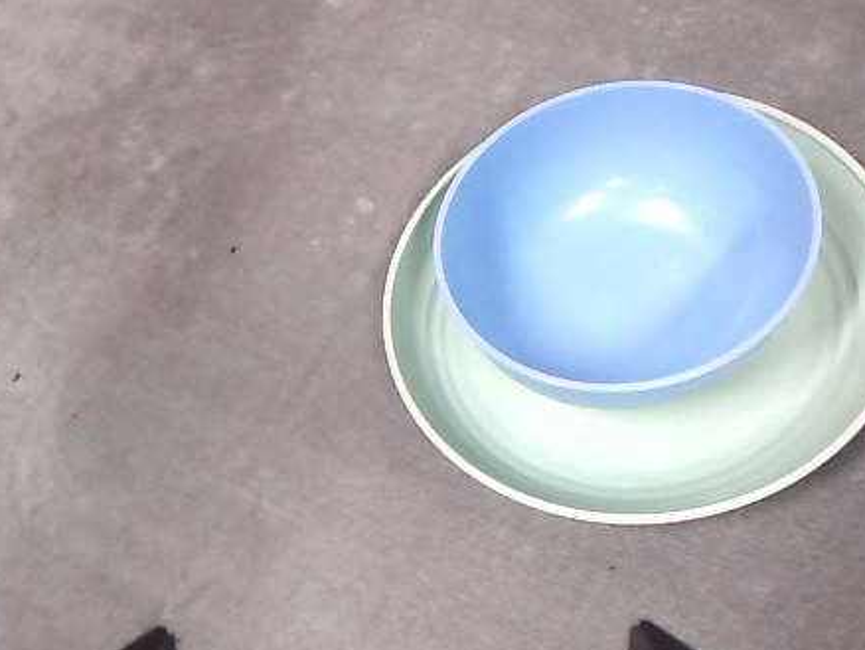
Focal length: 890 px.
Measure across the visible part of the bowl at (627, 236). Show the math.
Physical size ≈ 13.1 cm
Edges: (472, 331), (788, 141)
Apparent size = √((788 − 472)² + (331 − 141)²) = 369 px
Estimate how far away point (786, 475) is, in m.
0.308
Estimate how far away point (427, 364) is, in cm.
37.2
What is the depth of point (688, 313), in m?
0.362
